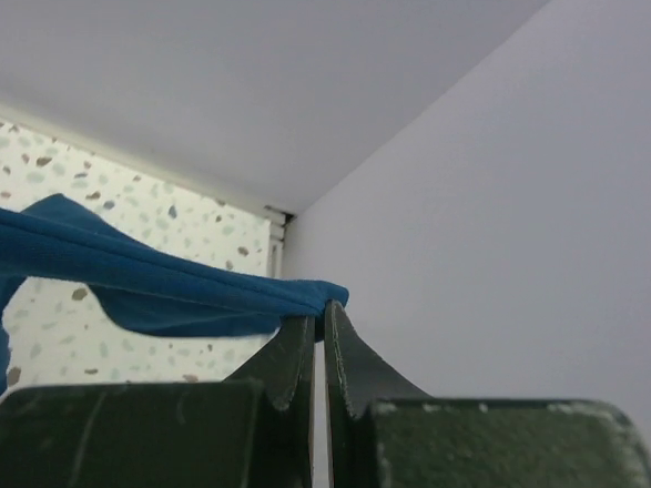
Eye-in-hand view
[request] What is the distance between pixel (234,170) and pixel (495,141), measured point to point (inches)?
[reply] It comes to 15.9 inches.
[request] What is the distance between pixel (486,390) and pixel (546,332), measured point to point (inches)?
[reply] It comes to 3.0 inches.
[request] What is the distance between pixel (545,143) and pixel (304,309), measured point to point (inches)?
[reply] It comes to 15.2 inches.
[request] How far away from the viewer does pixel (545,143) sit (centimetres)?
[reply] Around 42.6 centimetres.
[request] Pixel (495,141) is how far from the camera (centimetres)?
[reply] I'd estimate 48.1 centimetres.
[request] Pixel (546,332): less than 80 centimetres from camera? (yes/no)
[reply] Yes.
